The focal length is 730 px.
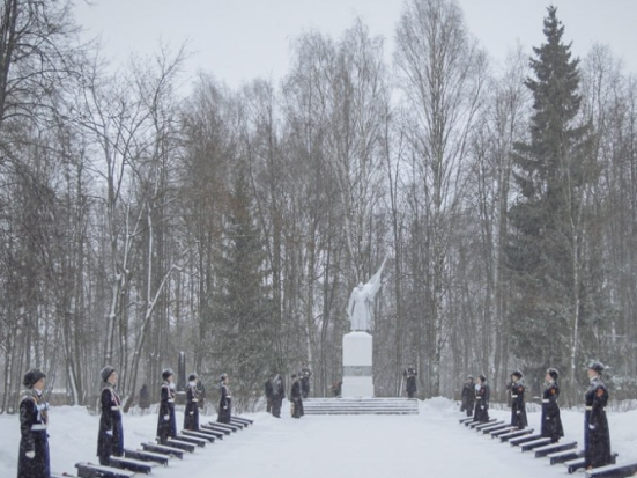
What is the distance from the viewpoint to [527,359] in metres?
27.2

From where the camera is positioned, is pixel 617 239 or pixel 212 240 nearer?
pixel 212 240

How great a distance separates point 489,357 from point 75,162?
2910 cm

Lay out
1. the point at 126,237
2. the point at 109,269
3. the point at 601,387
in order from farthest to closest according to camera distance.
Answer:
the point at 109,269
the point at 126,237
the point at 601,387

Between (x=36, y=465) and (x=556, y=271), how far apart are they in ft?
70.9

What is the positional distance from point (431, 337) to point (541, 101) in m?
11.4

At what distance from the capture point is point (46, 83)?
1377 centimetres

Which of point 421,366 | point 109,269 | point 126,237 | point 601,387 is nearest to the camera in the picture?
point 601,387

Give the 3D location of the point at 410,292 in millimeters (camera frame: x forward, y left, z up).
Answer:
(37969, -4832, -2777)

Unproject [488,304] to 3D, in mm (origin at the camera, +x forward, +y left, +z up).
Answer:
(35540, -8356, -3242)

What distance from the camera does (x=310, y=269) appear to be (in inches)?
1270

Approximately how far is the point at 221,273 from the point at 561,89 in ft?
49.4

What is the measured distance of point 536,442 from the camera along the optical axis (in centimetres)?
1366

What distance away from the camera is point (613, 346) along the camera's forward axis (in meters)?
27.4

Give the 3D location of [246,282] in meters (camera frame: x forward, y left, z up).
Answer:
(30.21, 2.93, -1.80)

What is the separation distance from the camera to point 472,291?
39.8 metres

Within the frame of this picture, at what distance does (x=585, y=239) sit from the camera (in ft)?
82.9

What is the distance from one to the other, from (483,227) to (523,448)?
22.4 meters

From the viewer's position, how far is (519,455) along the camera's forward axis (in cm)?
1319

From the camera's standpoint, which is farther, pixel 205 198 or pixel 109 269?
pixel 109 269

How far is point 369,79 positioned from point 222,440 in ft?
65.4

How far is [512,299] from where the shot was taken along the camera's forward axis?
2827cm
